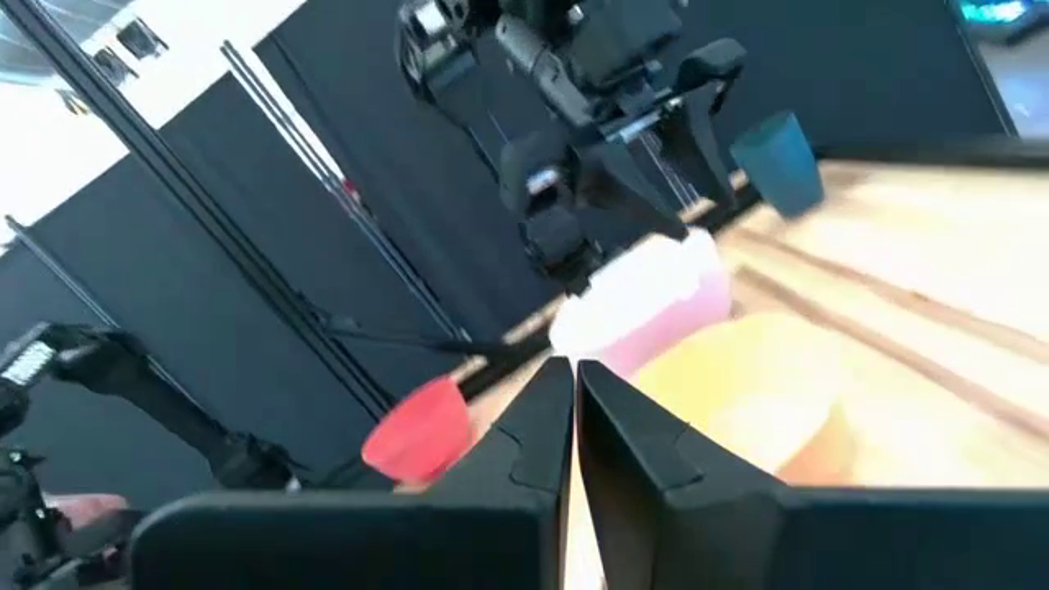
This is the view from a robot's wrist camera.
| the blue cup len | 11.7 cm. |
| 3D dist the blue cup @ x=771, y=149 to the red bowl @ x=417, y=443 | 53.0 cm. |
